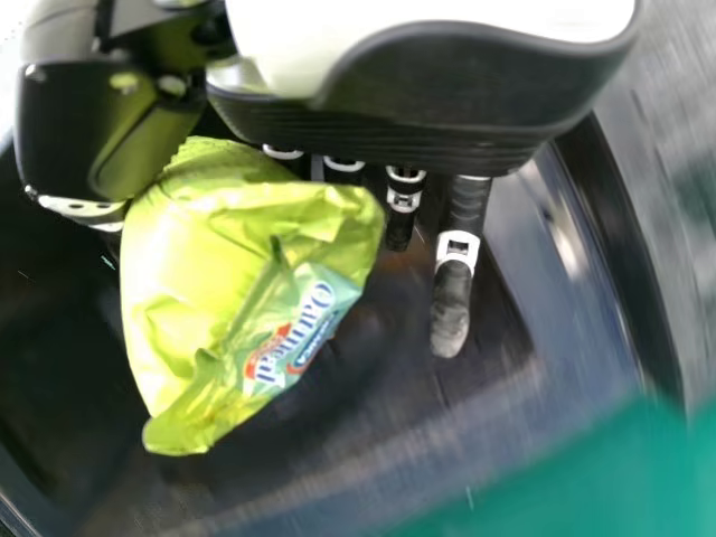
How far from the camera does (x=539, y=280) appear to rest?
20.0 centimetres

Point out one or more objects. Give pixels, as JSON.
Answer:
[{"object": "packet", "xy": [236, 281]}]

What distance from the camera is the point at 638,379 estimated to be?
0.204 meters

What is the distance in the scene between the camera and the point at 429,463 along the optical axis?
0.214 metres

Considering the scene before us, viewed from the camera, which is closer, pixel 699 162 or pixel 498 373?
pixel 699 162

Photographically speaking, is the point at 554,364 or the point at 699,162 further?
the point at 554,364

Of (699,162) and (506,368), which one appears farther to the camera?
(506,368)

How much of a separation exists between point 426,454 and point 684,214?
17.5 centimetres

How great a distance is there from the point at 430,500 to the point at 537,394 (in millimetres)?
86

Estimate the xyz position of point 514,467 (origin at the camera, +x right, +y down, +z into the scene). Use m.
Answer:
(0.069, 0.114, 0.212)

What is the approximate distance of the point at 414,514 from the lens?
8.46 inches

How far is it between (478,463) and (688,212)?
0.544 feet

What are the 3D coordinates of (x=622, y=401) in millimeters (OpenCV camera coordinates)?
(129, 76, 203)

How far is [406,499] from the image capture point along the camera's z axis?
216mm

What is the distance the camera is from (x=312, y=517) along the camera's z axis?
0.218 m

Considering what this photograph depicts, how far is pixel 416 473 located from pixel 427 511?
26mm

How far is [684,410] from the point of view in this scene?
17.1cm

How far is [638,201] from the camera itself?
0.153 metres
